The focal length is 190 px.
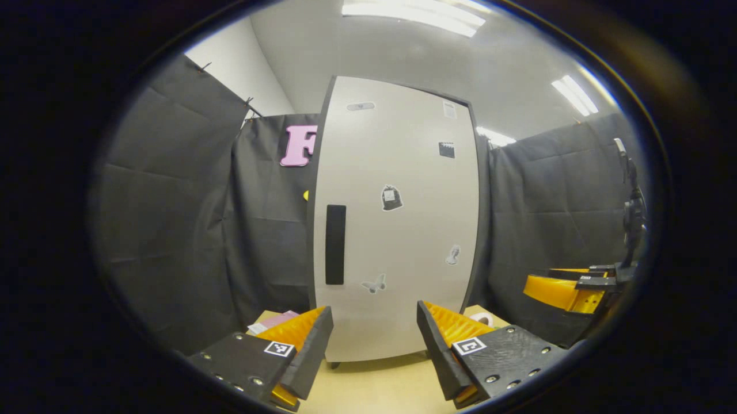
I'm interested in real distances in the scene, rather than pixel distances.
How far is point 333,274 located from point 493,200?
1312mm

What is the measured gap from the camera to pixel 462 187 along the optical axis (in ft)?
1.40

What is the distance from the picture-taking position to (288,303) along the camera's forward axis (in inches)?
36.33

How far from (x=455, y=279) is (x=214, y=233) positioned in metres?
1.20

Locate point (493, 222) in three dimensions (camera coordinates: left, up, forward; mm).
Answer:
(-924, -115, 1115)

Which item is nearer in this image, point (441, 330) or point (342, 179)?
point (441, 330)

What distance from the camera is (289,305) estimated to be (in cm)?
92.3

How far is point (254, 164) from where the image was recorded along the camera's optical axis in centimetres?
99.6

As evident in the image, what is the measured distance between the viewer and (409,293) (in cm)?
40.0

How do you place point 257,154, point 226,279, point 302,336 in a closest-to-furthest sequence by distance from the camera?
point 302,336 → point 226,279 → point 257,154

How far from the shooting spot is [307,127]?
110.2cm

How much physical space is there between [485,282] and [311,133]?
174.8 centimetres

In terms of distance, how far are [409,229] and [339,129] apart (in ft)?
0.99

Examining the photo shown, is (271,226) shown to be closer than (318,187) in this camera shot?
No

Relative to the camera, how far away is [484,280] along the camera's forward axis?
1.08 meters

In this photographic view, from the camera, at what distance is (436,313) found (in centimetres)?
11.6

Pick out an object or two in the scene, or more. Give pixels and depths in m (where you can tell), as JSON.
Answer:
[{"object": "tall pale cabinet", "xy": [397, 230], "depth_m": 0.397}, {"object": "black vertical handle", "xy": [335, 244], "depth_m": 0.374}, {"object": "wooden table", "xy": [374, 385]}]

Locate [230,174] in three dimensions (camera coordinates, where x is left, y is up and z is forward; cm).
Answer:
(89.9, 25.3, 94.3)
